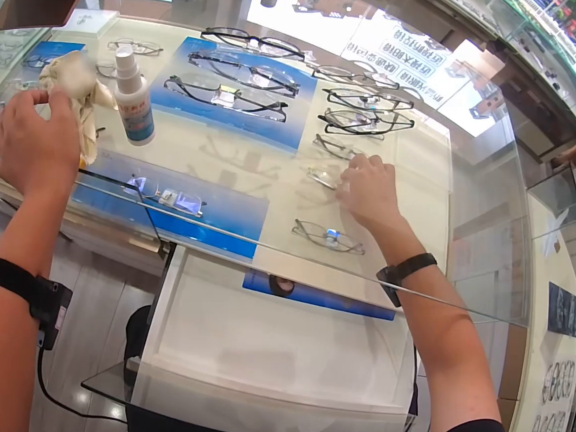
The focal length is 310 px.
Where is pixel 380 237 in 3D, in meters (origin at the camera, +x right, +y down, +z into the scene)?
(0.139, 0.031, 0.445)

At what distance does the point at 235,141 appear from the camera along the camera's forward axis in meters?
0.55

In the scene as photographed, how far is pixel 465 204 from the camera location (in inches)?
72.19

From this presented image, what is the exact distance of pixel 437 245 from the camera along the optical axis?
60.2cm

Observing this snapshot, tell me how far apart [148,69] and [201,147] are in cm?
23.6

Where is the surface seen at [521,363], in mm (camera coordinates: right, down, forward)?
(671, 399, 606)

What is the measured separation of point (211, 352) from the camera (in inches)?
18.54

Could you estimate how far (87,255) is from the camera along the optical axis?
38.86 inches

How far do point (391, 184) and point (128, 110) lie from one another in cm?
41.0

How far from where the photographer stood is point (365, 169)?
496 mm

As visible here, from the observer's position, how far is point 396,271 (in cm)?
47.7

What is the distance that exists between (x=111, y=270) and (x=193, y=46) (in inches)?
33.38

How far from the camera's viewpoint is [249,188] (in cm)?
52.8

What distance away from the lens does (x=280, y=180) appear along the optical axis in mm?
551

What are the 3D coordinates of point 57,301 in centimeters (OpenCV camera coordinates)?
(-22.2, 7.8, 22.6)
